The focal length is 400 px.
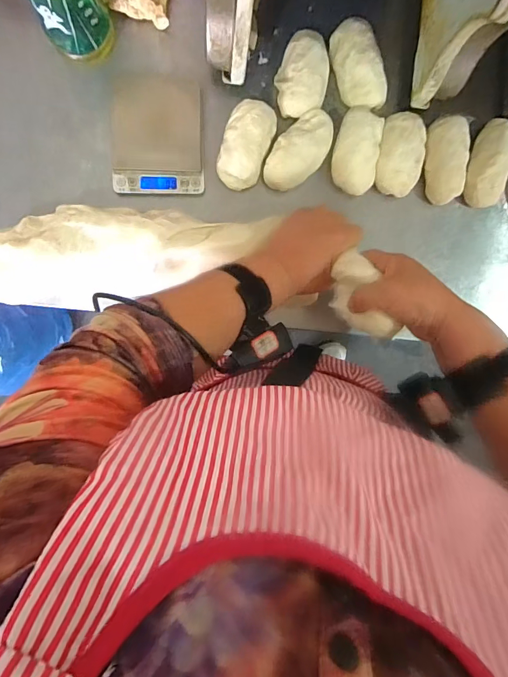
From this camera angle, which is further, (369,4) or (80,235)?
(369,4)

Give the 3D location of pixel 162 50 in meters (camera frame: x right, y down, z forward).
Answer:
(-0.108, -0.339, 0.481)

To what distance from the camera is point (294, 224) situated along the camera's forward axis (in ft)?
1.370

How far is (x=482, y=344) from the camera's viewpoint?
1.138ft

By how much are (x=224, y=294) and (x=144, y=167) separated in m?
0.222

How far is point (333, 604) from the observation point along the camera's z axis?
7.25 inches

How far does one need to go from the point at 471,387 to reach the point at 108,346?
31.5 centimetres

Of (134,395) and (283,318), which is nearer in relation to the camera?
(134,395)

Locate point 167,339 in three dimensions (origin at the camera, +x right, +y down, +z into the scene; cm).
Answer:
(-6.8, 0.1, 31.5)

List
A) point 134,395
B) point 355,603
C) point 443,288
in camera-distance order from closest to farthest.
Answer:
1. point 355,603
2. point 134,395
3. point 443,288

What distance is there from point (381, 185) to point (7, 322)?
0.841 meters

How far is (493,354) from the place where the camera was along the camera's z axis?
342 mm

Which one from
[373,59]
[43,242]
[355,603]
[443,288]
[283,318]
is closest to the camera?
[355,603]

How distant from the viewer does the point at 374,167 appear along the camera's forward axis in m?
0.488

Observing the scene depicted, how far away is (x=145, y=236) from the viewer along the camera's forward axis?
0.440 m

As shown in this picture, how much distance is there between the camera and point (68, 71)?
472 mm

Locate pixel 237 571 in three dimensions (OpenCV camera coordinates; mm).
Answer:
(-8, 106, 182)

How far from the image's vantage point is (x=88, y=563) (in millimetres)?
159

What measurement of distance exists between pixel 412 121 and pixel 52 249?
16.94 inches

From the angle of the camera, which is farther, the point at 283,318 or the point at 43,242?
the point at 283,318

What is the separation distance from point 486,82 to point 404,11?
153mm

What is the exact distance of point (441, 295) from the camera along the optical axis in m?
0.362

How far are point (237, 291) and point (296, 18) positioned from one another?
1.195ft
